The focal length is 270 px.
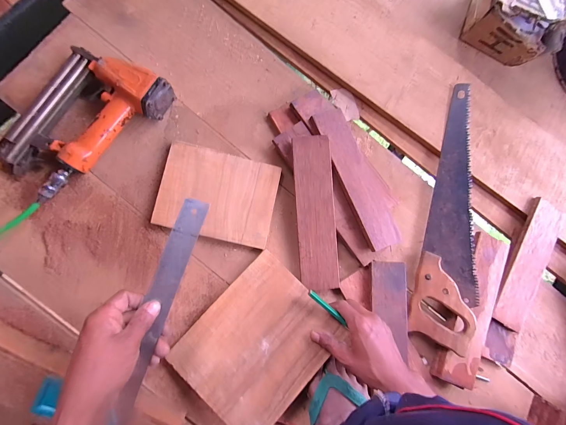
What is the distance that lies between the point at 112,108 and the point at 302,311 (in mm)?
436

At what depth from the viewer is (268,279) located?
0.444m

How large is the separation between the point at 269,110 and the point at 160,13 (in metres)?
0.259

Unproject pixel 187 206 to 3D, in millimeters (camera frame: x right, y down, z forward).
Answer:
(-136, -9, 381)

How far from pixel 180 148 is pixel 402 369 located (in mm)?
469

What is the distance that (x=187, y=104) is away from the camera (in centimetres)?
47.3

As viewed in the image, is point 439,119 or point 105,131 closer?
point 105,131

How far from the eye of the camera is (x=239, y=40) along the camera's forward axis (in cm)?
49.7

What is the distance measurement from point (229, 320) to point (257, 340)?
0.054 m

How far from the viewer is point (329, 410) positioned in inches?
15.82

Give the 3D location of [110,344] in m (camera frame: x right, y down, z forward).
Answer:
(-0.185, 0.142, 0.288)

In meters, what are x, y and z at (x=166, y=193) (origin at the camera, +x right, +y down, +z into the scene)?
(-0.192, -0.032, 0.443)

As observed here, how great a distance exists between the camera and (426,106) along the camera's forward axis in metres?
0.520

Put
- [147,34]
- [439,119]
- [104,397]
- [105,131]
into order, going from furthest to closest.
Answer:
[439,119] > [147,34] > [105,131] > [104,397]

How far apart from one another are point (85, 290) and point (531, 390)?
795 millimetres

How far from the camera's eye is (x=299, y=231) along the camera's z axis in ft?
1.501

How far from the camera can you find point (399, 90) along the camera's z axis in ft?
1.689

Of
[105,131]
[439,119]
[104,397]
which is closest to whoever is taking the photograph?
[104,397]

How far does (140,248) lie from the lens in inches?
17.24

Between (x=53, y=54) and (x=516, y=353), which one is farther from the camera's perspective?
(x=516, y=353)

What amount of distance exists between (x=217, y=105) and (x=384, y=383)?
0.504 metres

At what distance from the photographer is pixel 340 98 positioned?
1.691ft
